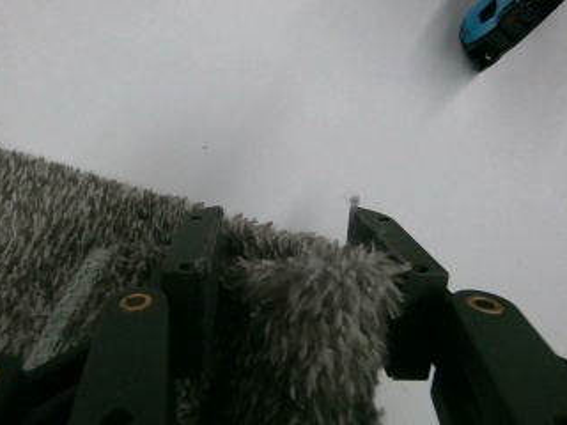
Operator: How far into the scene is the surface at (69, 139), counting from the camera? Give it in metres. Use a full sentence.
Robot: The surface at (69, 139) is at a depth of 0.144 metres.
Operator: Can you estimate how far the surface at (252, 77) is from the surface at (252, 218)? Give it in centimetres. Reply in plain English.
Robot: Straight-line distance, the surface at (252, 218) to the surface at (252, 77): 6.7 centimetres.
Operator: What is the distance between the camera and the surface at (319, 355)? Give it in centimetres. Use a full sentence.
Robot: Looking through the camera, the surface at (319, 355) is about 7.2 centimetres away.
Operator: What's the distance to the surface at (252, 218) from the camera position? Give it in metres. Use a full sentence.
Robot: The estimated depth of the surface at (252, 218) from the camera is 0.147 metres.
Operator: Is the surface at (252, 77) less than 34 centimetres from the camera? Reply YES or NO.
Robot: YES
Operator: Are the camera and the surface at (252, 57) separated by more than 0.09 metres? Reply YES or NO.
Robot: YES
